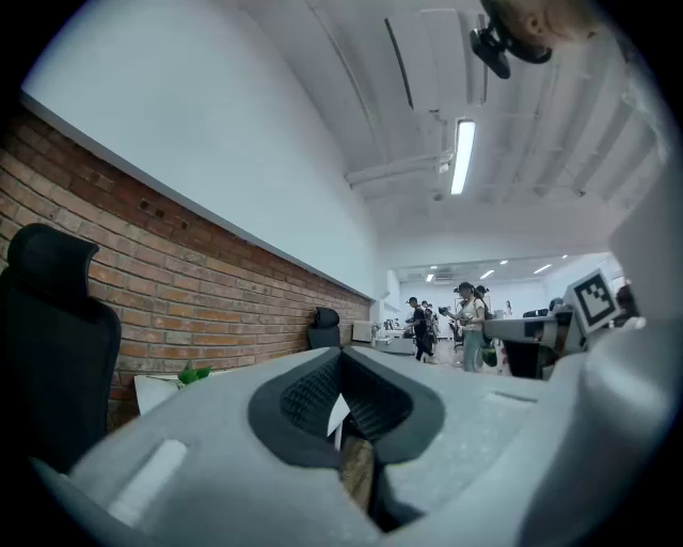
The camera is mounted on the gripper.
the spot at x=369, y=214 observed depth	9.5 feet
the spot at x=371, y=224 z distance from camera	9.7 feet
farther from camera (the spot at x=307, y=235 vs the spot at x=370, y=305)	The spot at x=370, y=305
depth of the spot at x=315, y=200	4.0 feet
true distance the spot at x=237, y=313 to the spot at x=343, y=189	5.4 feet
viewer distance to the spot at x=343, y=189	5.8 feet
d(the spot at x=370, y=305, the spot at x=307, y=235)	7.6 feet
